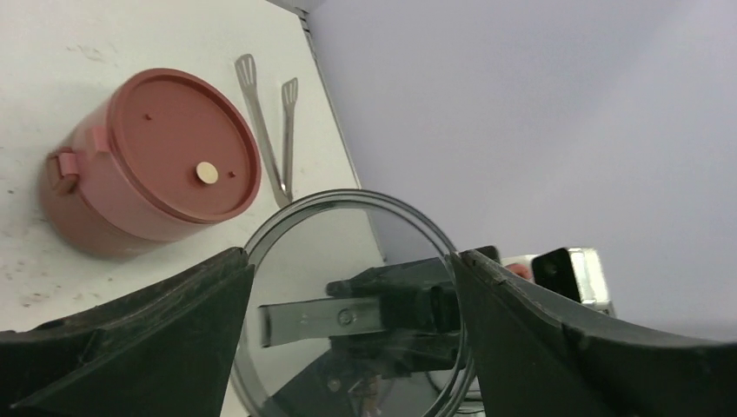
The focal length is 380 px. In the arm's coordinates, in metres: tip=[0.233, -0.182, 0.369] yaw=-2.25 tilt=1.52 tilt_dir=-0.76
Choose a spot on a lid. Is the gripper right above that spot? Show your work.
Lid: at (185, 149)
Going straight down, the gripper lands at: (7, 360)
Offset right in the picture ≈ 0.006 m
Offset up in the picture ≈ 0.163 m
Picture right, in the arm's axes = (cos(yaw), sin(yaw)) = (cos(-2.25), sin(-2.25)) = (-0.628, -0.778)
Picture up, in the arm's axes = (-sin(yaw), cos(yaw)) = (0.778, -0.628)
Move = offset right × picture right + offset up × picture up = 0.006 × (-0.628, -0.778) + 0.163 × (0.778, -0.628) = (0.123, -0.107) m
New position = tip + move = (0.233, -0.182) + (0.123, -0.107) = (0.356, -0.289) m
Distance to move = √(0.123² + (-0.107)²) = 0.163 m
Lined up (within 0.02 m)? 0.163 ≥ 0.02, so no
